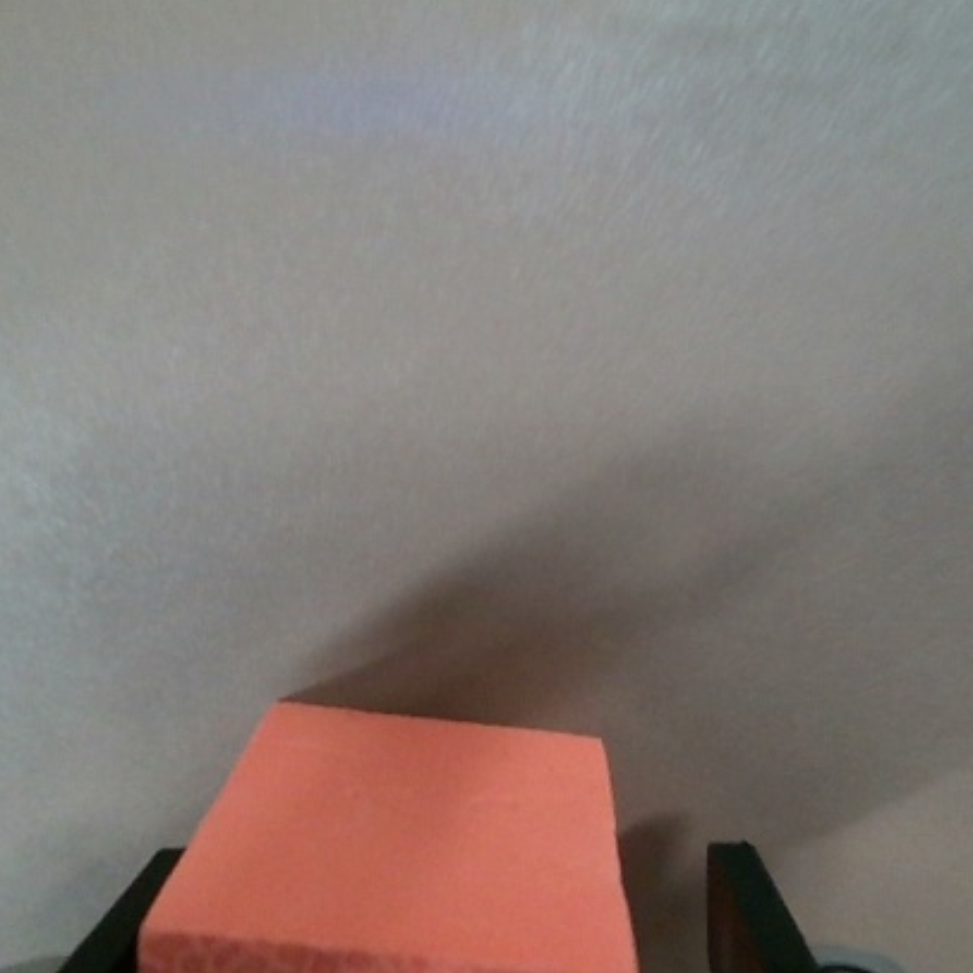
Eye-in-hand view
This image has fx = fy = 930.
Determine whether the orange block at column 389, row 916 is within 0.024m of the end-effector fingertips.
no
